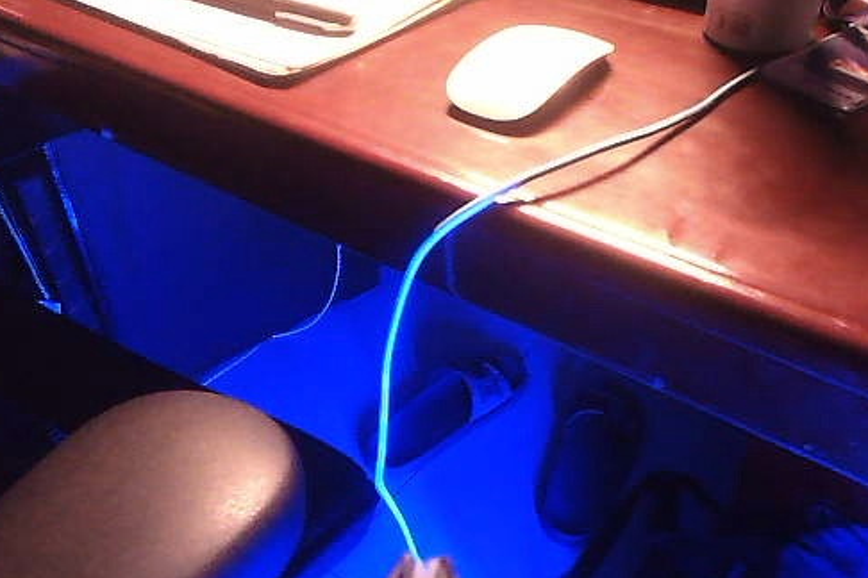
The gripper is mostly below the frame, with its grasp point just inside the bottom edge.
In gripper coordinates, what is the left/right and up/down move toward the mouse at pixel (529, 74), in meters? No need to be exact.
0.02 to the right, 0.05 down
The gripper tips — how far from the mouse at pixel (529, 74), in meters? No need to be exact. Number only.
0.35
